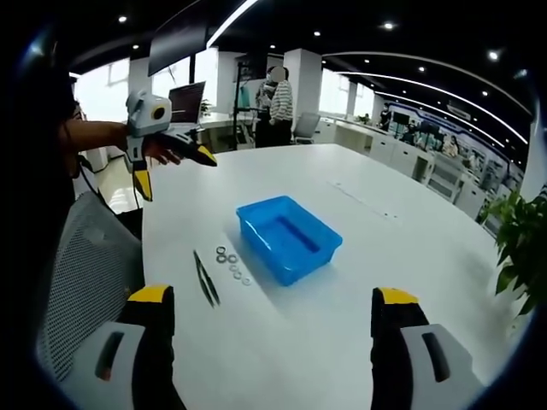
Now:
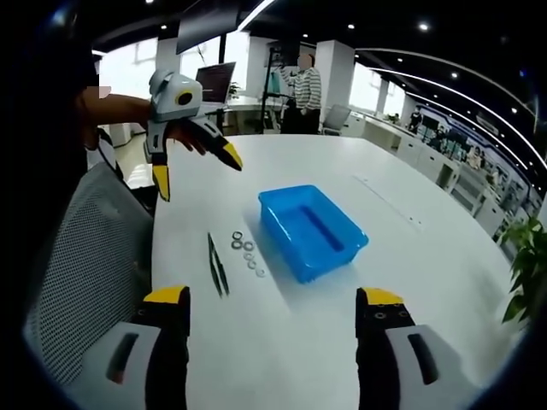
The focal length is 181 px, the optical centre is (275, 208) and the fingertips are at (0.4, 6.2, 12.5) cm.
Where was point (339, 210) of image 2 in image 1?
[313, 217]
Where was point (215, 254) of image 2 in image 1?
[203, 269]
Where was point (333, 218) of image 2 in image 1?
[308, 224]
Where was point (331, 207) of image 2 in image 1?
[305, 215]
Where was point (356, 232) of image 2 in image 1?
[331, 234]
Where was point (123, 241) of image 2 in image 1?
[115, 268]
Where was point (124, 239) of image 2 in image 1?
[115, 266]
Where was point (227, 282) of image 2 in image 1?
[217, 293]
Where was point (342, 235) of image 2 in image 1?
[318, 238]
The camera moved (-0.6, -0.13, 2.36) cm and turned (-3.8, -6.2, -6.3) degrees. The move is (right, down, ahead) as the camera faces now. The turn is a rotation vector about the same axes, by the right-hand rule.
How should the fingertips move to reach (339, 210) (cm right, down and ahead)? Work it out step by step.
Match in image 1: (313, 217)
Lens distortion: small
Corrected for the turn = (313, 217) rotated by (3.8, 6.2, 6.3) degrees = (333, 210)
Disparity in x = 333 - 339 = -6 px, too small to triangulate
Estimated depth ≈ 30.1 cm
Right of the camera ≈ 11.3 cm
Down from the camera ≈ 0.3 cm
From the fingertips = (right, down, depth) - fingertips = (11.3, 0.3, 30.1) - (0.4, 6.2, 12.5) = (10.9, -5.9, 17.6) cm
Is that point where the fingertips would close? no
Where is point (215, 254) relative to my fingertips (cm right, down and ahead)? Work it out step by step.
Match in image 1: (203, 269)
Lens distortion: small
Corrected for the turn = (203, 269) rotated by (3.8, 6.2, 6.3) degrees = (221, 247)
Disparity in y = 247 - 254 = -7 px, too small to triangulate
Estimated depth ≈ 26.6 cm
Right of the camera ≈ -9.3 cm
Down from the camera ≈ 7.1 cm
From the fingertips = (right, down, depth) - fingertips = (-9.3, 7.1, 26.6) - (0.4, 6.2, 12.5) = (-9.7, 0.9, 14.1) cm
Is that point where the fingertips would close? no
